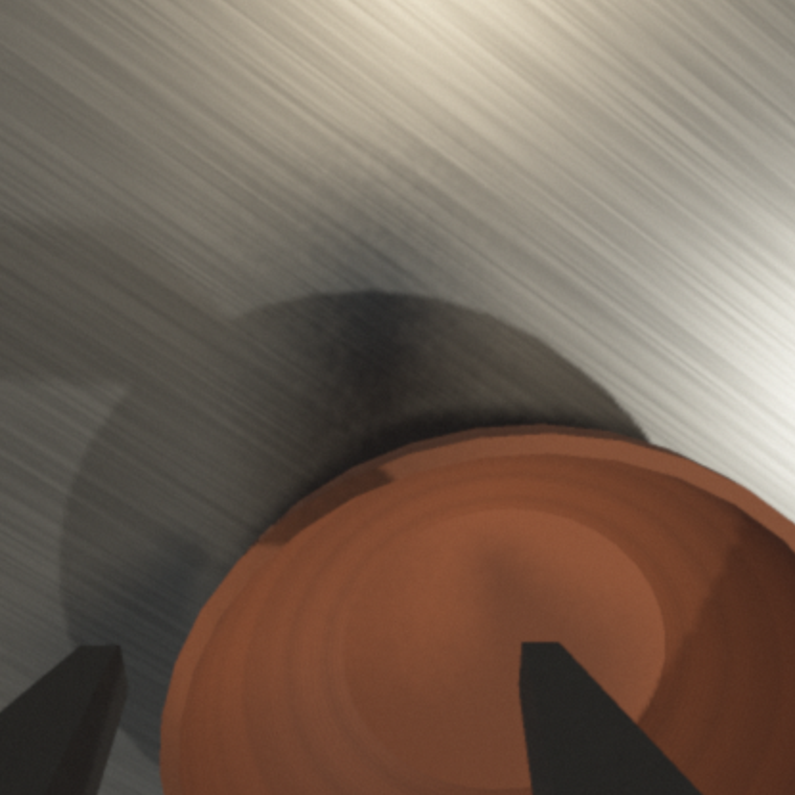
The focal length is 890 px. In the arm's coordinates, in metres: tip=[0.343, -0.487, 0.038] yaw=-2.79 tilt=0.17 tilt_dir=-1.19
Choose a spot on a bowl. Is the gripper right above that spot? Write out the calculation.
Bowl: pixel (439, 613)
Where the gripper would land: (345, 514)
Gap right in the image ≈ 0.017 m
Gap up in the image ≈ -0.026 m
Image right, in the arm's axes = (cos(yaw), sin(yaw)) = (cos(-2.79), sin(-2.79)) = (-0.939, -0.344)
Image up, in the arm's axes = (-sin(yaw), cos(yaw)) = (0.344, -0.939)
Move = gap right × image right + gap up × image up = 0.017 × (-0.939, -0.344) + (-0.026) × (0.344, -0.939) = (-0.025, 0.019) m
Goal = tip + move = (0.343, -0.487) + (-0.025, 0.019) = (0.318, -0.468) m
Length of the move = √((-0.025)² + 0.019²) = 0.031 m
Lined up (within 0.02 m)? 0.031 ≥ 0.02, so no
